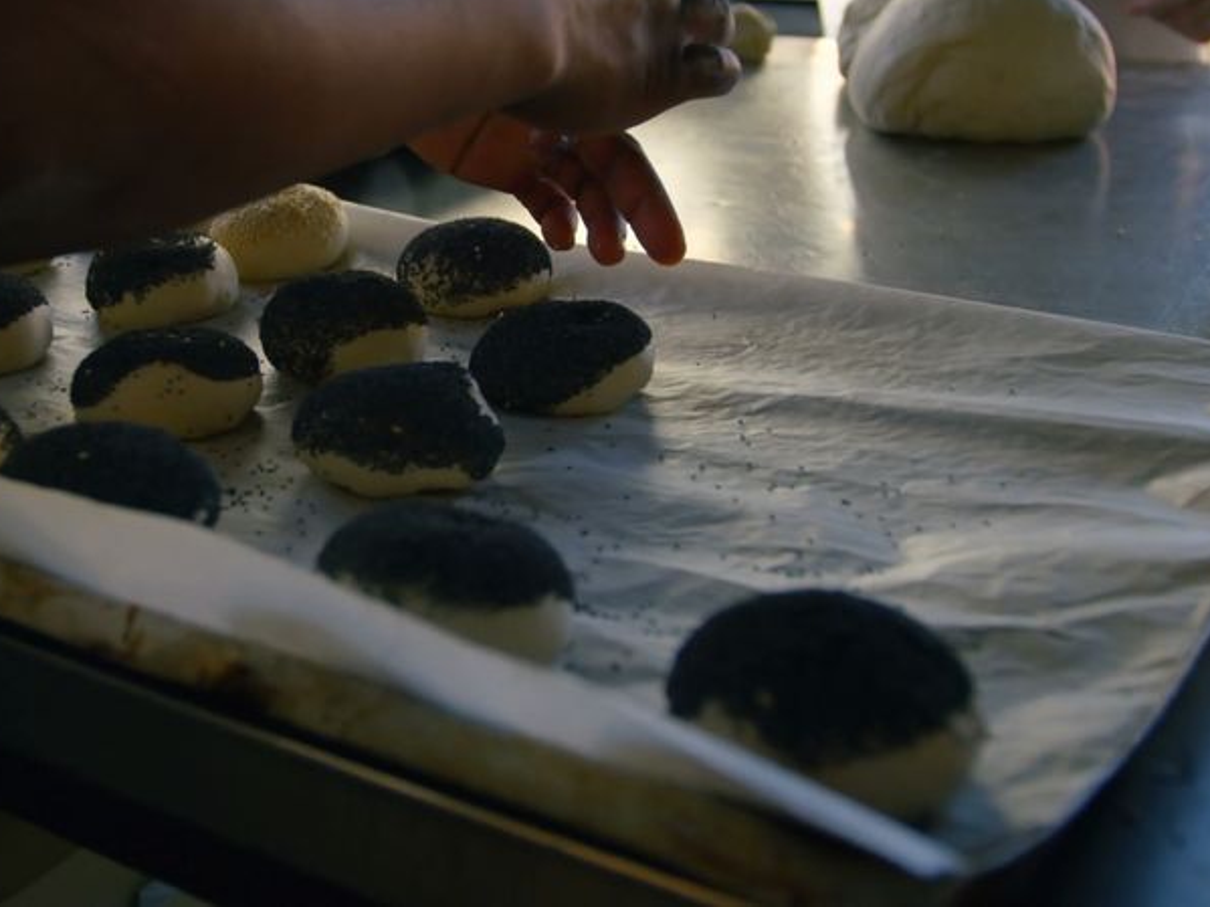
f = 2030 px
[INFO] the unbaked dough ball at (835, 695) depth: 59.0 cm
[INFO] the unbaked dough ball at (835, 695) length estimate: 9.1 cm
